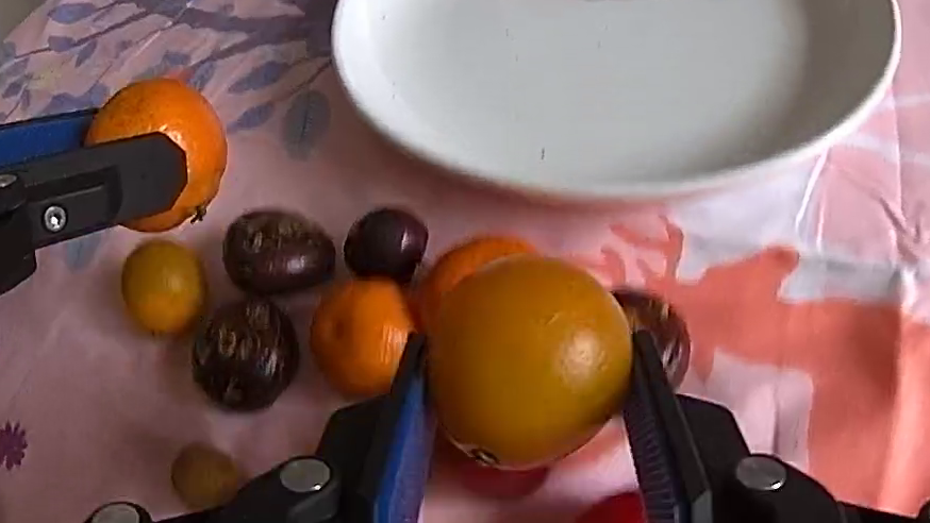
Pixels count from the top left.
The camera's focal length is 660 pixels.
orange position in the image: (531, 359)
